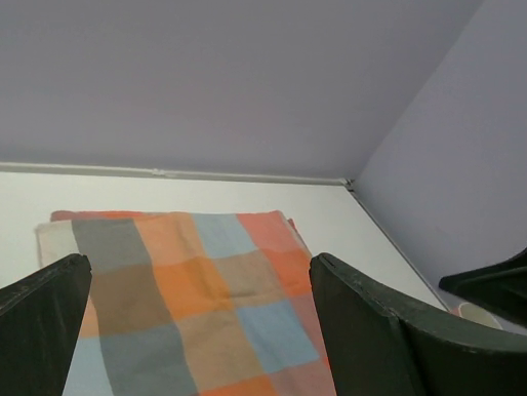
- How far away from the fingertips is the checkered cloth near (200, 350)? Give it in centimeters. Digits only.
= 41.1
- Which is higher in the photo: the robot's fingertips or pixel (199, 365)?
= the robot's fingertips
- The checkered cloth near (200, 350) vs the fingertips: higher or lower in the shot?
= lower
